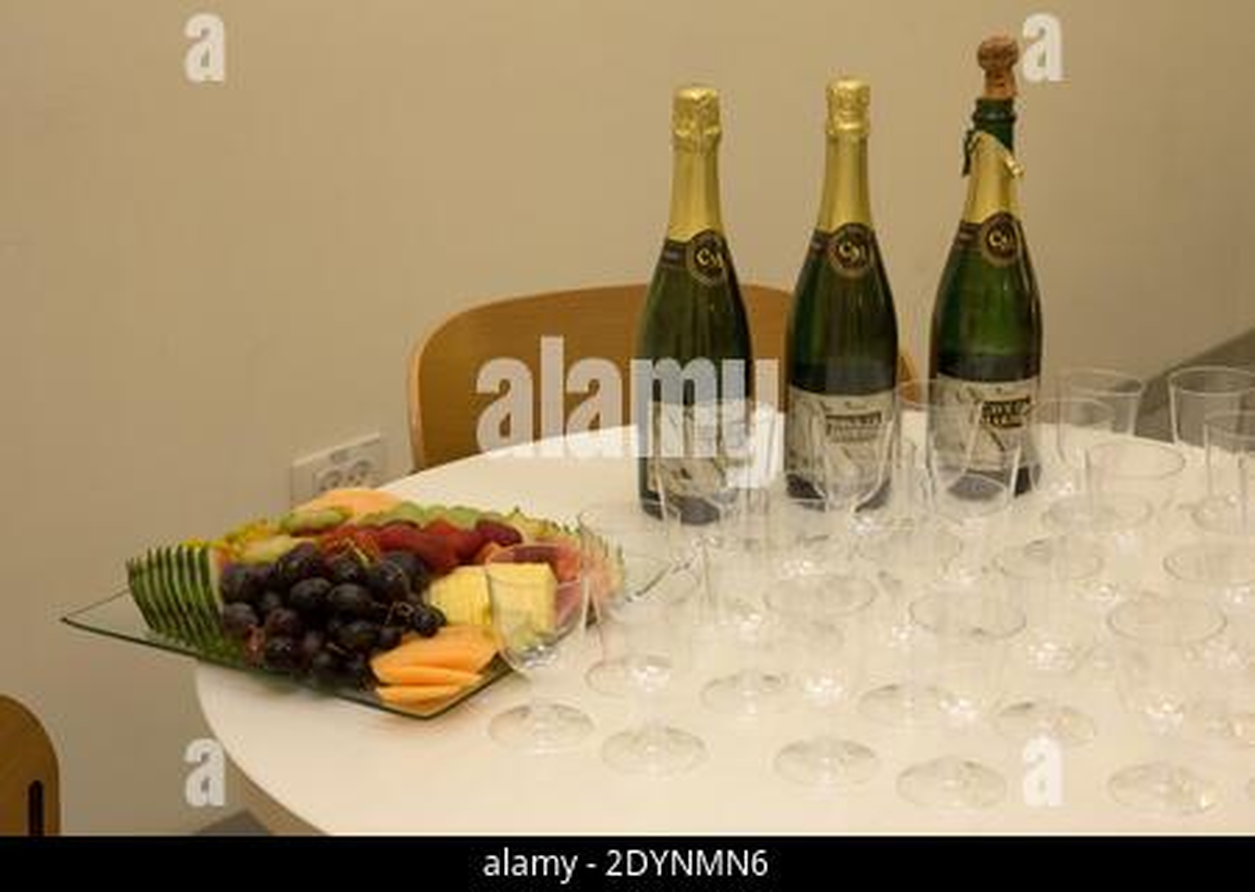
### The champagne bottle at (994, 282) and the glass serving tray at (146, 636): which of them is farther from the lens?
champagne bottle

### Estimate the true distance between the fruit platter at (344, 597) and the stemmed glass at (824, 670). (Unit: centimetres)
30.3

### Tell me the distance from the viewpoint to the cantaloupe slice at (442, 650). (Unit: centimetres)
171.9

